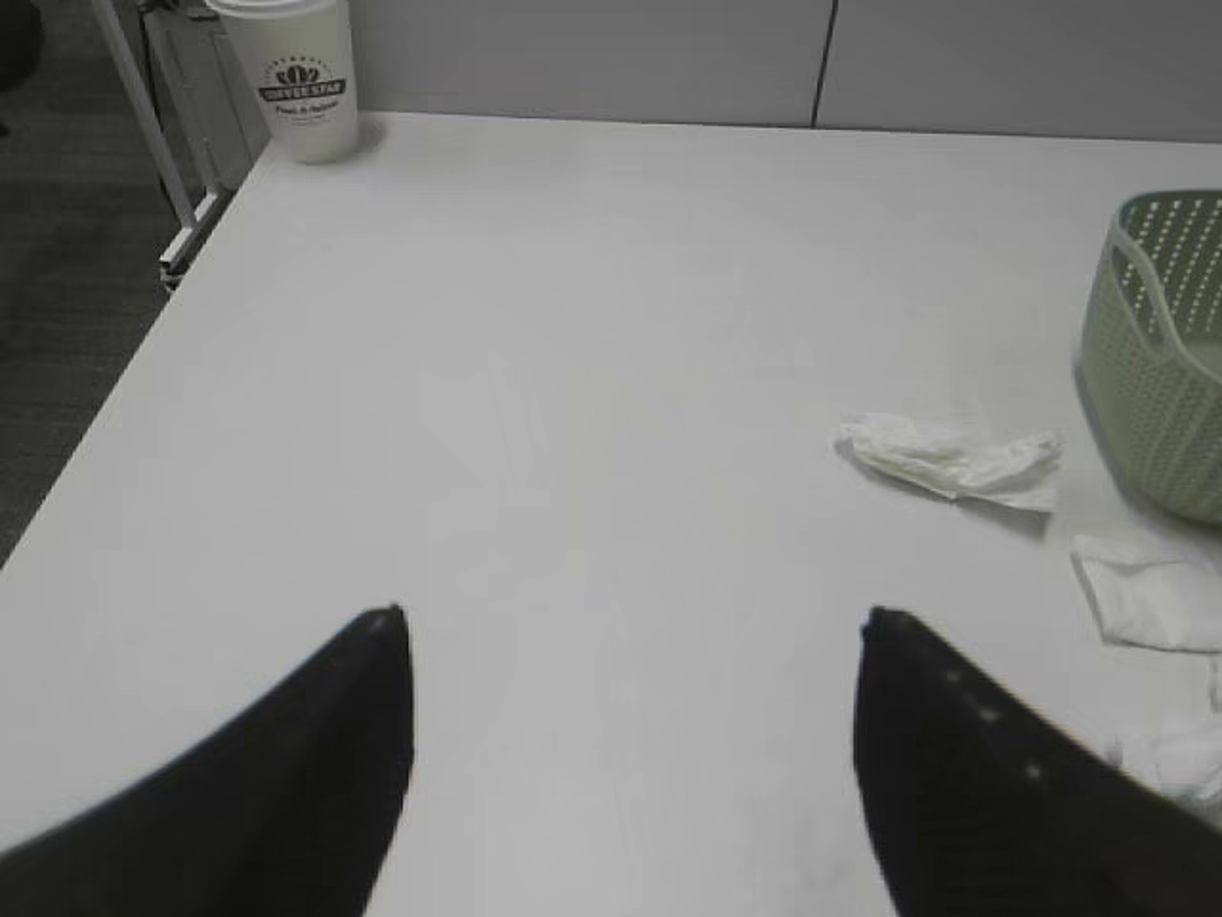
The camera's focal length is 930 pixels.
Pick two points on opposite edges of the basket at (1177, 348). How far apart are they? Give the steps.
Actual span: about 15.2 cm
Opposite edges: (1151, 193), (1151, 497)
Apparent span = 497 - 193 = 304 px
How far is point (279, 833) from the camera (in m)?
0.079
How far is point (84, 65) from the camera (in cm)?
215.2
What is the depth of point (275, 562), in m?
0.425
